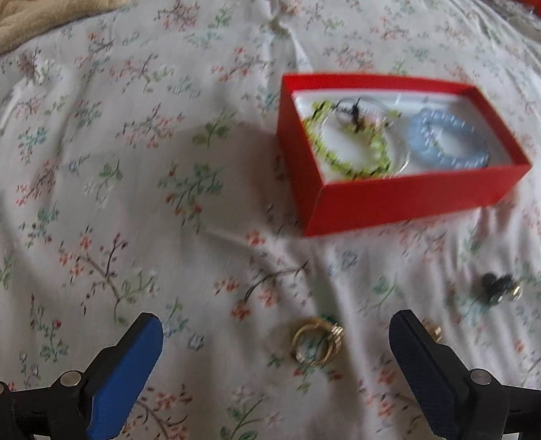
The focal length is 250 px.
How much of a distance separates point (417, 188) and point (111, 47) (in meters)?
0.376

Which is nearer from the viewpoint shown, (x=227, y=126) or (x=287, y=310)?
(x=287, y=310)

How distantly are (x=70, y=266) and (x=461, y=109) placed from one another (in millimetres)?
325

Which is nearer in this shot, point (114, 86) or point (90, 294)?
point (90, 294)

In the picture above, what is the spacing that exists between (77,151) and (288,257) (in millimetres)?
199

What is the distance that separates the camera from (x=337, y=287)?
0.552 feet

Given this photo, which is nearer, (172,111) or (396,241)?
(396,241)

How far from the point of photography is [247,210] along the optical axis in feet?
0.604

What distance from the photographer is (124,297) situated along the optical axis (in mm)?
159

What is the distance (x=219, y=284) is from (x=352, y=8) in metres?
0.375

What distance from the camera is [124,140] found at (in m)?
0.212

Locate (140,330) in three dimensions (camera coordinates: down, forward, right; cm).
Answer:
(3.8, 9.1, -4.6)

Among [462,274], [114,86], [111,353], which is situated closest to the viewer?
[111,353]

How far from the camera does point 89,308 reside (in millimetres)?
155

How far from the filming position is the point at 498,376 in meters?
0.139

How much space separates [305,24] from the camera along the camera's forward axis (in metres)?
0.294

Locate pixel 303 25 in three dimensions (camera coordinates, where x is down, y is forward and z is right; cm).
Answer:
(-22.9, 29.4, 3.7)

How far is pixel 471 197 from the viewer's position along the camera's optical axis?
0.590ft

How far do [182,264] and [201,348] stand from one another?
51 mm

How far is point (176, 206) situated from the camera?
18.6 cm

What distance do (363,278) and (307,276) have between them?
3.5 cm

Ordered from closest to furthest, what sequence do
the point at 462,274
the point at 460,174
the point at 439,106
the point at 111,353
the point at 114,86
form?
1. the point at 111,353
2. the point at 460,174
3. the point at 462,274
4. the point at 439,106
5. the point at 114,86

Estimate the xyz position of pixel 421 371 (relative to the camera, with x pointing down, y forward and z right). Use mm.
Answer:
(47, 75, 47)
